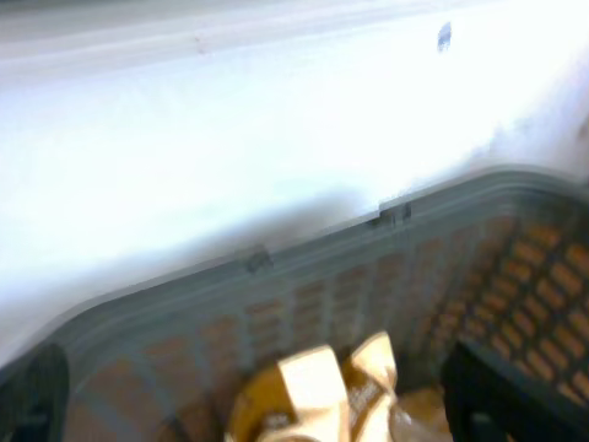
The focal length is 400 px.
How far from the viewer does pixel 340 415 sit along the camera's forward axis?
328 mm

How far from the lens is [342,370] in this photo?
0.39 meters

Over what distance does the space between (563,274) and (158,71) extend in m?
0.37

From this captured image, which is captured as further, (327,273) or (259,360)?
(259,360)

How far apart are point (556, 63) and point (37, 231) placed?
1.911 ft

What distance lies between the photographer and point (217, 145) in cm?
36.2

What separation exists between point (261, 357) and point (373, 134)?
0.847 feet

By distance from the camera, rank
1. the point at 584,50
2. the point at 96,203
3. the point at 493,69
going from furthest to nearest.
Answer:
1. the point at 584,50
2. the point at 493,69
3. the point at 96,203

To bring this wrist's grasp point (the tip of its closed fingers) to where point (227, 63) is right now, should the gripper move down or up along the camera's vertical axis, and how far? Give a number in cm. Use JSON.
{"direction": "up", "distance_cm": 16.0}

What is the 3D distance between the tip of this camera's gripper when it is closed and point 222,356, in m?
0.23

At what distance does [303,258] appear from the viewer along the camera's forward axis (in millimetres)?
289

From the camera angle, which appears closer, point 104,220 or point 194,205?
point 104,220

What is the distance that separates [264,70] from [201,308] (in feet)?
0.66

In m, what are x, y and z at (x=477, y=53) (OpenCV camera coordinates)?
(0.189, -0.173, 0.419)

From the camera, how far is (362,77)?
0.38 m

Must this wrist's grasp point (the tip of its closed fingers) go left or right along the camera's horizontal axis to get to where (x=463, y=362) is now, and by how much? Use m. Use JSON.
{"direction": "right", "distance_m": 0.047}

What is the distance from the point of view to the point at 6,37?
0.25 m

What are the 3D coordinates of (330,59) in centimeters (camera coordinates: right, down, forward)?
(3.1, -14.2, 35.3)

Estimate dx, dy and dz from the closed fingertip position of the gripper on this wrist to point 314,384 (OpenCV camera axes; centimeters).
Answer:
(2.2, 10.0, 23.1)

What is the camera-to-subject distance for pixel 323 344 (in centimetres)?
35.6

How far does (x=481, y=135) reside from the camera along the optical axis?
51.1 cm

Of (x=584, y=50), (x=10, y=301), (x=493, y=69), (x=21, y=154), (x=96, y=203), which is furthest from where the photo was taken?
(x=584, y=50)

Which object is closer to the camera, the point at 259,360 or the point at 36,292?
the point at 259,360

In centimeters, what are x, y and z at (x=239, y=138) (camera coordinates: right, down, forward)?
(-5.1, -7.7, 36.7)

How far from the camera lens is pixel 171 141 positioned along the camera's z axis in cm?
33.9

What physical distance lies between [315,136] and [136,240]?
0.21 metres

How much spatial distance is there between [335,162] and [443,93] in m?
0.14
